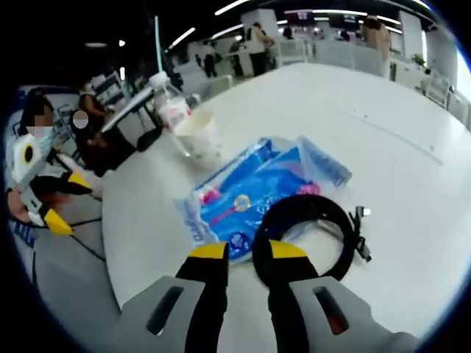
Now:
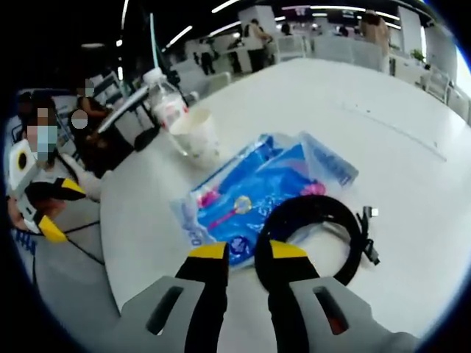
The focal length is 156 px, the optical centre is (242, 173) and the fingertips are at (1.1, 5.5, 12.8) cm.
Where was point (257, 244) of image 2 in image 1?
[255, 240]
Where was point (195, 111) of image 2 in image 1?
[198, 113]
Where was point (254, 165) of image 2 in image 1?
[253, 166]
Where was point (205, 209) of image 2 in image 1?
[207, 206]
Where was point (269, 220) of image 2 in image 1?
[267, 217]
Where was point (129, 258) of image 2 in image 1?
[130, 255]
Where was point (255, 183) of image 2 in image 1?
[254, 183]
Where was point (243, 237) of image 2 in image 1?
[242, 233]
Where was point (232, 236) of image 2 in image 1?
[232, 232]
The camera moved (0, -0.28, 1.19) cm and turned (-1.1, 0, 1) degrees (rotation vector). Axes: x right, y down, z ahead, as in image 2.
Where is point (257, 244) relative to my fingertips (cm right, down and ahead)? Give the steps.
Same point in image 1: (255, 240)
Lens distortion: small
Without the rotation = (255, 240) rotated by (1.1, 0, -1) degrees = (256, 236)
Disparity in y = 236 - 244 = -8 px, too small to triangulate
Depth ~ 13.1 cm
Right of the camera ~ 1.4 cm
Down from the camera ~ 6.5 cm
Offset = (right, down, depth) - fingertips = (1.4, 6.5, 13.1) - (1.1, 5.5, 12.8) = (0.3, 1.0, 0.3) cm
Would closing now pinch that exact spot? yes
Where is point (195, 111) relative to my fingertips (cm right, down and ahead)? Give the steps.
Same point in image 1: (198, 113)
Lens distortion: small
Without the rotation = (198, 113) rotated by (1.1, 0, -1) degrees = (197, 110)
Disparity in x = 197 - 195 = 2 px, too small to triangulate
Depth ~ 22.8 cm
Right of the camera ~ -7.5 cm
Down from the camera ~ -9.9 cm
Offset = (right, down, depth) - fingertips = (-7.5, -9.9, 22.8) - (1.1, 5.5, 12.8) = (-8.6, -15.4, 10.0) cm
Would closing now pinch that exact spot? no
